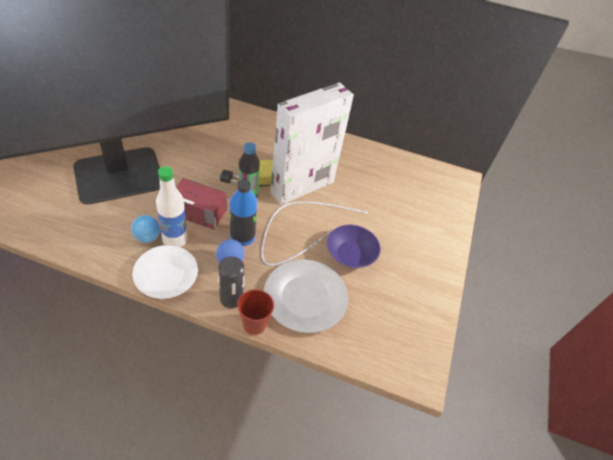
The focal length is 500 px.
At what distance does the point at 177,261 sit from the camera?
1167 millimetres

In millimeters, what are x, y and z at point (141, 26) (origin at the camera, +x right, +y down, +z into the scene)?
(-349, -430, 1038)

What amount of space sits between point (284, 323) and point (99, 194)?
59.6 cm

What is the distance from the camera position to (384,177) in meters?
1.434

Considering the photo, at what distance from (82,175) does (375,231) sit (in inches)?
30.95

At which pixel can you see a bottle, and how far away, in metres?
[250, 167], 1.223 metres

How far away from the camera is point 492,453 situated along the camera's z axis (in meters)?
1.657

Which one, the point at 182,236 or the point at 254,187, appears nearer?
the point at 182,236

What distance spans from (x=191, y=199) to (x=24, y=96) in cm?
42.3

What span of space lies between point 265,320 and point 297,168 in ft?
1.357

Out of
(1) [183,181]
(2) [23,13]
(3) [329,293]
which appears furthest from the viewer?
(1) [183,181]

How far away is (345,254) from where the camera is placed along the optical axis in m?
1.240

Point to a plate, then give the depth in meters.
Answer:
[306, 295], 1.152 meters

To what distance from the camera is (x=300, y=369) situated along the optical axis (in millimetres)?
1755

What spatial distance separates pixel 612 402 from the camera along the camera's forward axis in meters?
1.484

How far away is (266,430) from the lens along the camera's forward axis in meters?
1.609

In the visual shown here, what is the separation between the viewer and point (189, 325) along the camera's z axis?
71.19 inches

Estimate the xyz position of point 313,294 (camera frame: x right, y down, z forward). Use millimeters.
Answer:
(16, 150, 1155)
